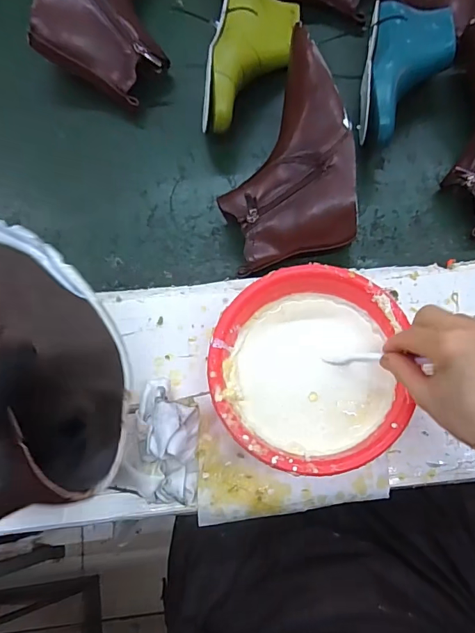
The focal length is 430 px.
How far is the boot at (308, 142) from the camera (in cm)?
49.0
